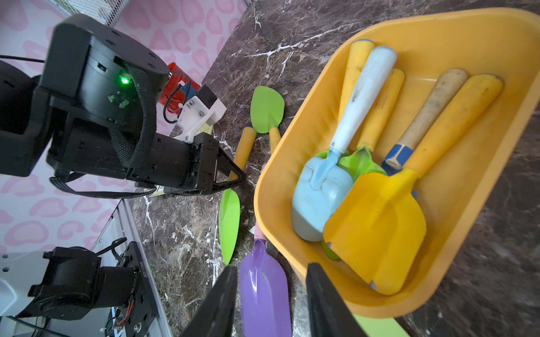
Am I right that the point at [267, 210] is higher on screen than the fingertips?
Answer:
Yes.
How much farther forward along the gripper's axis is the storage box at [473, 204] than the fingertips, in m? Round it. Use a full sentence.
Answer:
Measured along the approach axis, the fingertips are short of the storage box at [473, 204] by 0.03 m.
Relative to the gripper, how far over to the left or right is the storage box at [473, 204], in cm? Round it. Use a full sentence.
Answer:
The lateral offset of the storage box at [473, 204] from the gripper fingertips is 12 cm right.
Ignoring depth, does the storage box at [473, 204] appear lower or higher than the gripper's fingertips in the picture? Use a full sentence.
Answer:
The storage box at [473, 204] is higher in the picture.
